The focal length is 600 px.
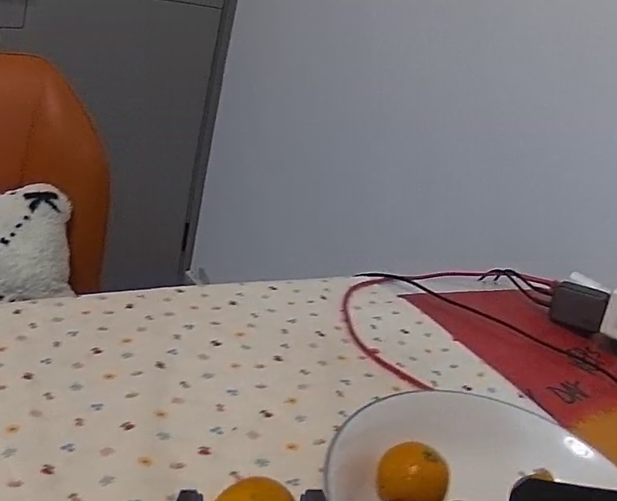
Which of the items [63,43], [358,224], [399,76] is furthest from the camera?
[63,43]

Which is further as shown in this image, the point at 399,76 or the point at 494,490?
the point at 399,76

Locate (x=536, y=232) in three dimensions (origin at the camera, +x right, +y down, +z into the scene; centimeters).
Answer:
(39.8, -4.3, 100.1)

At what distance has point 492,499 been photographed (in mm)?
316

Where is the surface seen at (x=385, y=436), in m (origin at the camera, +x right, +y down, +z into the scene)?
(0.043, 0.101, 0.316)

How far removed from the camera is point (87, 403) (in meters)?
0.326

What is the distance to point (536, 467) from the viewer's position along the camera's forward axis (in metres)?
0.334

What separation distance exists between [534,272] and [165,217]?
1.320 meters

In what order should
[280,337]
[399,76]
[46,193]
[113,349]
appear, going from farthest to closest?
[399,76]
[46,193]
[280,337]
[113,349]

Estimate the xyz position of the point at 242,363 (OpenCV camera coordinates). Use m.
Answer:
(-0.045, 0.078, 0.407)

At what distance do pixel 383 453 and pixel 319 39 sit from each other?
1.341m

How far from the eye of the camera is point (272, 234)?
1.664m

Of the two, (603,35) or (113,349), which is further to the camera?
(603,35)

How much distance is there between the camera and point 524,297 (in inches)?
27.15

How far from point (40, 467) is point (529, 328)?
0.501 meters

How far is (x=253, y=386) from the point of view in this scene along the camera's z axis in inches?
15.08

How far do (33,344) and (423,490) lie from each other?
268mm

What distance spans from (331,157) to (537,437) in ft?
3.820

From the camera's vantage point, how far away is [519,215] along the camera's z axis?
3.382ft

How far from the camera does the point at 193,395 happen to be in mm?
360

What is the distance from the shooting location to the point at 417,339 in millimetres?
508

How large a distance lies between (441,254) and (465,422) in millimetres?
856

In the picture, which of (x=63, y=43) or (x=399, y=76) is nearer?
(x=399, y=76)
